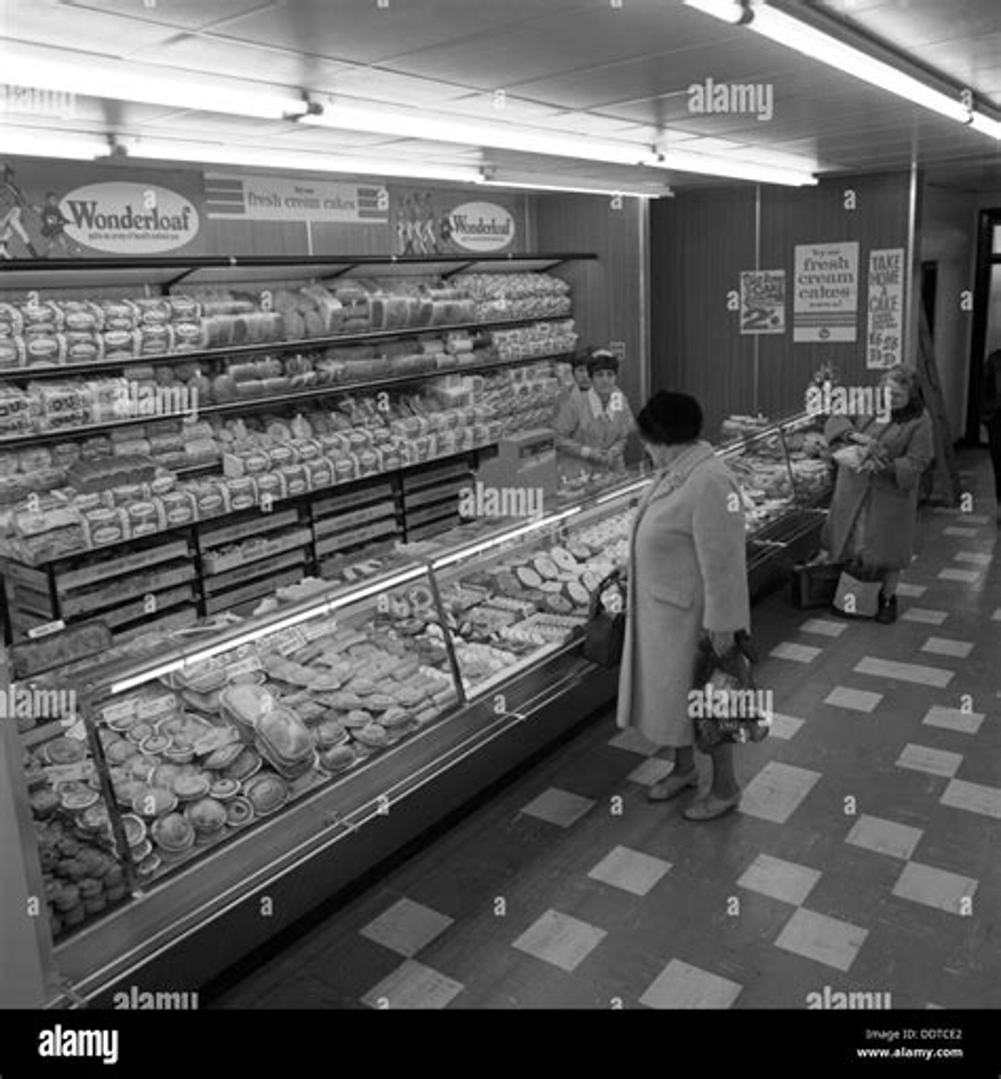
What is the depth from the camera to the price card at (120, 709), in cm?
334.3
